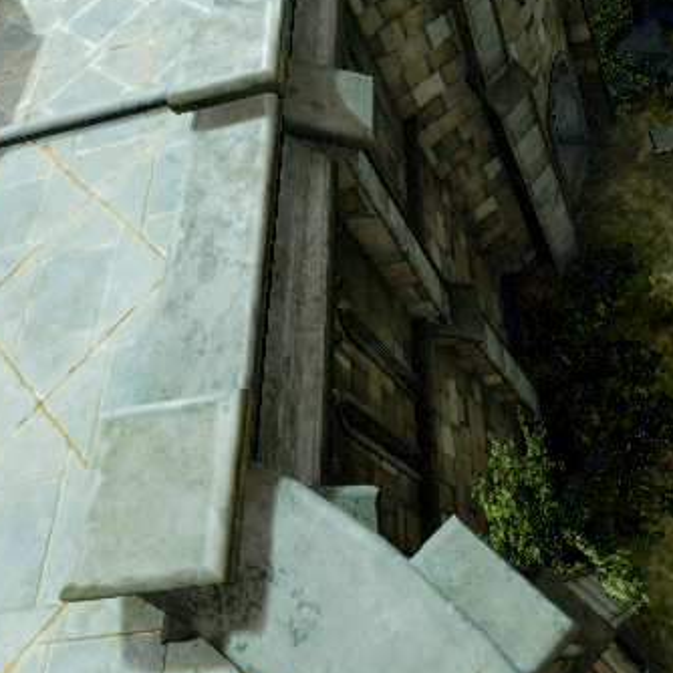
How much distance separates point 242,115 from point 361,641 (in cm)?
373

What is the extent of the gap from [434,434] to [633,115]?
38.8ft

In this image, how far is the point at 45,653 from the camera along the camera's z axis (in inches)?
163

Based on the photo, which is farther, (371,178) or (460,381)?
(460,381)

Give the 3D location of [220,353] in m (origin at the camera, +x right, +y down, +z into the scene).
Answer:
(-0.68, 0.07, 4.26)

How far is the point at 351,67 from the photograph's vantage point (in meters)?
7.92

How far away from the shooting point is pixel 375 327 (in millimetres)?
7408

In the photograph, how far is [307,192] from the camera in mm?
5583

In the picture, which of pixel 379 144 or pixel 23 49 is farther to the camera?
pixel 379 144

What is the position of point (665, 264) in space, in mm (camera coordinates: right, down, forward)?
(7478, -1594, 13511)

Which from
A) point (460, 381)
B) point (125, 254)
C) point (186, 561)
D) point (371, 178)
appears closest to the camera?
point (186, 561)

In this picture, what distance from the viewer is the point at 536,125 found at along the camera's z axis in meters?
11.3

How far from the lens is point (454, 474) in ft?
30.2

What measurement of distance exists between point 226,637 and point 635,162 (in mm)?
15162

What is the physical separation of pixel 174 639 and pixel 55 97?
16.4 ft

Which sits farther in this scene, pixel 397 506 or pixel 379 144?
pixel 379 144

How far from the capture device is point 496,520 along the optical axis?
10.1 metres

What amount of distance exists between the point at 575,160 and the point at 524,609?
14029 millimetres

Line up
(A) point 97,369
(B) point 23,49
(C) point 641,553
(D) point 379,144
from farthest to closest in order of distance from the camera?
(C) point 641,553
(D) point 379,144
(B) point 23,49
(A) point 97,369

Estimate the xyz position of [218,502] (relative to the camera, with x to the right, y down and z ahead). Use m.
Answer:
(-0.56, 0.81, 3.60)

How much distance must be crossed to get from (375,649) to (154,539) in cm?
125

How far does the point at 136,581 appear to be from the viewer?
3.62 m

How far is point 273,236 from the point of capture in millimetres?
4830
